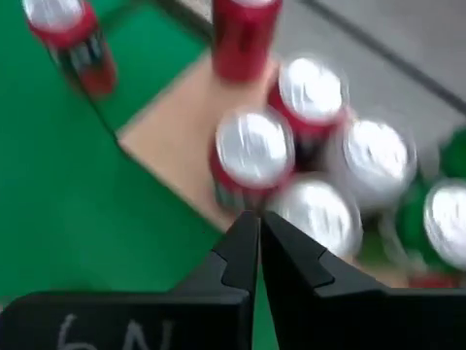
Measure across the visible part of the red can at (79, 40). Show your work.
True size: about 5.5 cm
Edge pixels: (49, 53), (101, 32)
Apparent size = sqrt((101 - 49)^2 + (53 - 32)^2) = 56 px
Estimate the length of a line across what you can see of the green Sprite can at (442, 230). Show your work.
True size: about 6.3 cm
Edge pixels: (442, 180), (442, 272)
Apparent size = 272 - 180 = 92 px
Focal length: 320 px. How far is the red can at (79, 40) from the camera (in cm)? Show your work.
Depth = focal length * true size / apparent size = 320 * 5.5 / 56 = 31.4 cm
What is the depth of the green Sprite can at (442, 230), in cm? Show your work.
Depth = focal length * true size / apparent size = 320 * 6.3 / 92 = 21.9 cm
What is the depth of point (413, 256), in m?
0.220
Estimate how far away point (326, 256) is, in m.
0.071
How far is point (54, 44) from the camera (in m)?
0.304
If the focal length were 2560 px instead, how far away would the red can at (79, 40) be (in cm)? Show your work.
Depth = focal length * true size / apparent size = 2560 * 5.5 / 56 = 251.4 cm
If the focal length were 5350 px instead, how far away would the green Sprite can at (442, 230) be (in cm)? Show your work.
Depth = focal length * true size / apparent size = 5350 * 6.3 / 92 = 366.4 cm
